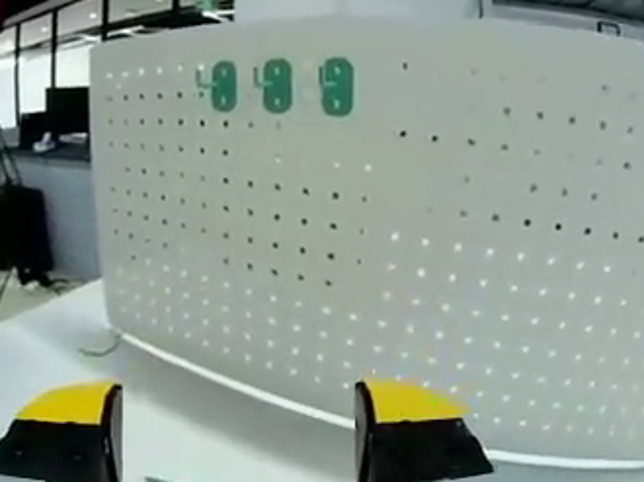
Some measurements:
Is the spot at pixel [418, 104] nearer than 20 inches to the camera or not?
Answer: Yes.
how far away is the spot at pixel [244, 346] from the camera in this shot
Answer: 16.1 inches.
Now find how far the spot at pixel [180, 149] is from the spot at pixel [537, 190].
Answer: 12.3 inches.
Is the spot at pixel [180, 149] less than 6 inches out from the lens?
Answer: No.
